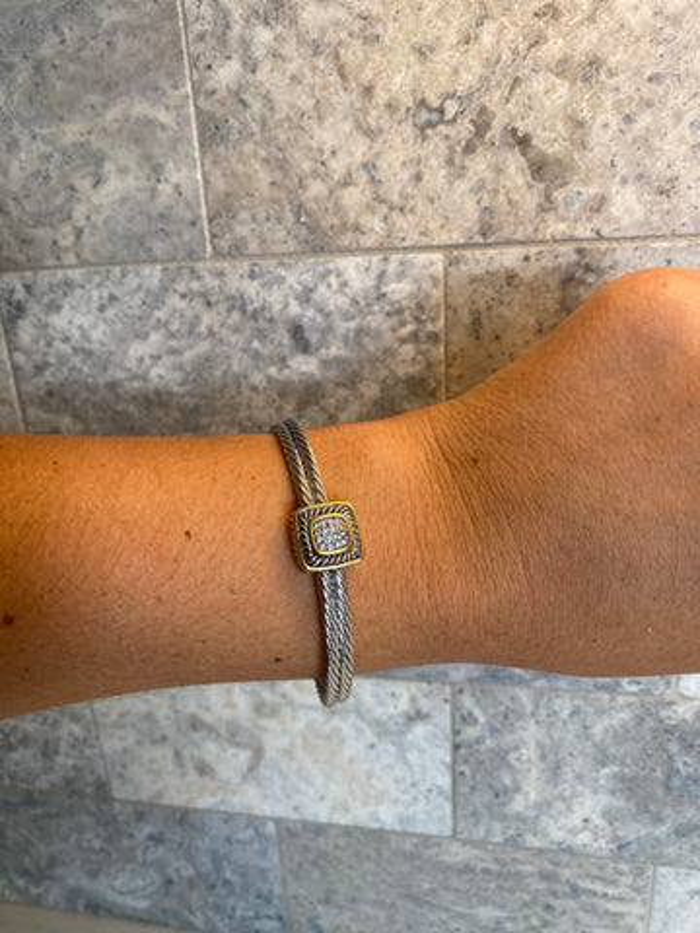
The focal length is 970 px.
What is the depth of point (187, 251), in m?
0.27
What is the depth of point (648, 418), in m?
0.21
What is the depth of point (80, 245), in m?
0.27
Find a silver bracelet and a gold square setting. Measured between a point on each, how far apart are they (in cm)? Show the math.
Silver bracelet: at (323, 554), depth ≈ 20.5 cm
Gold square setting: at (327, 535), depth ≈ 20.5 cm
Gap across the image ≈ 0.4 cm
Depth gap = 20.5 − 20.5 = 0.0 cm
Distance = √(gap across the image² + depth gap²) = √(0.4² + 0.0²) = 0.4 cm
